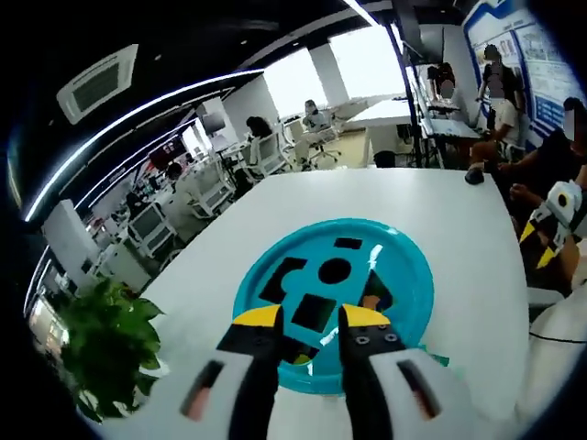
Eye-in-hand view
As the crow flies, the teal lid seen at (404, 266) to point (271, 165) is 244.7 cm.
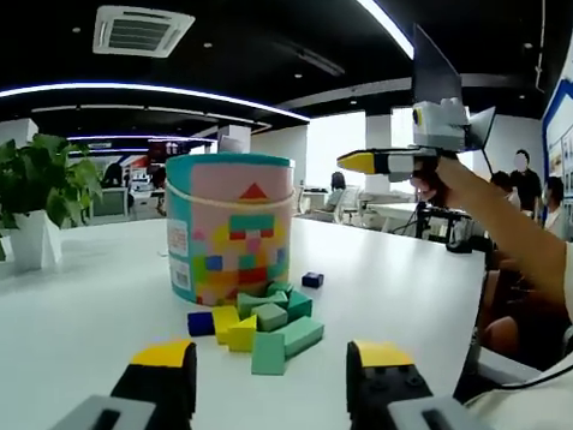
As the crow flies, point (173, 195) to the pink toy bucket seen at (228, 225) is 8.9 cm.
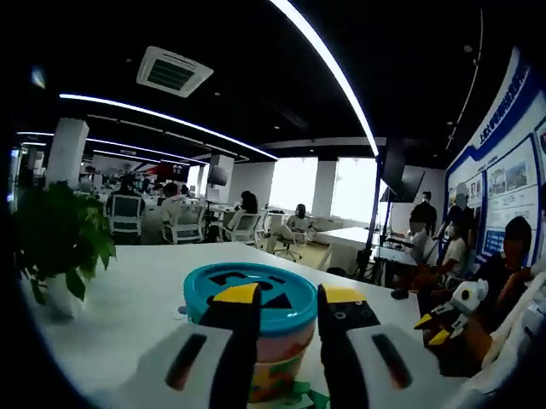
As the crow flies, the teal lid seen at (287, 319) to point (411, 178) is 186.7 cm.
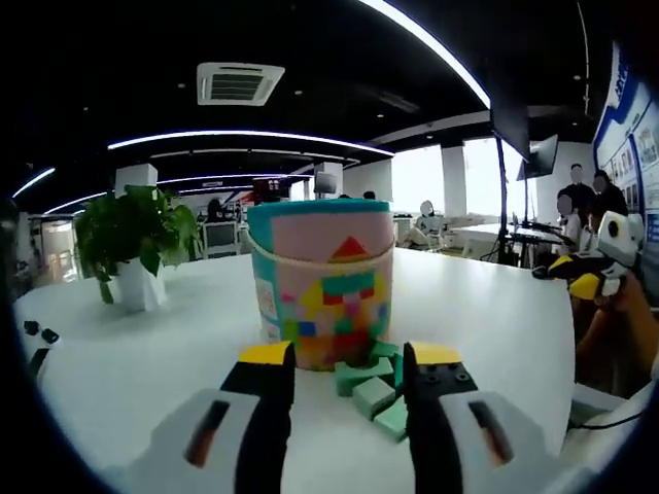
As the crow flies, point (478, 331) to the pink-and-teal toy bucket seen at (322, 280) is 27.3 cm.
